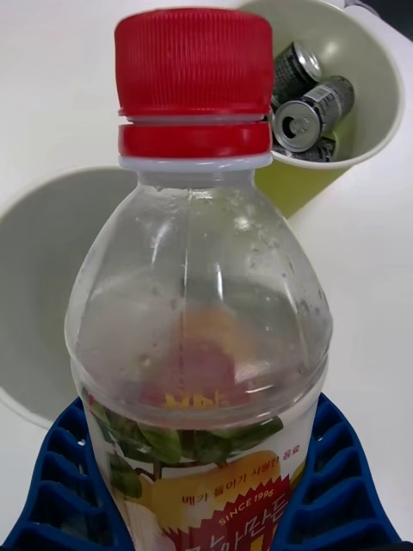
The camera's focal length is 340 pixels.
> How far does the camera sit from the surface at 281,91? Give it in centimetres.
39.5 cm
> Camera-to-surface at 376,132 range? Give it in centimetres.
31.9 cm
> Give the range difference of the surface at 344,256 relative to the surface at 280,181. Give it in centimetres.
19.9 cm
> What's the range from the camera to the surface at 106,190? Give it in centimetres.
29.6 cm
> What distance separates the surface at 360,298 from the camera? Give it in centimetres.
51.7 cm
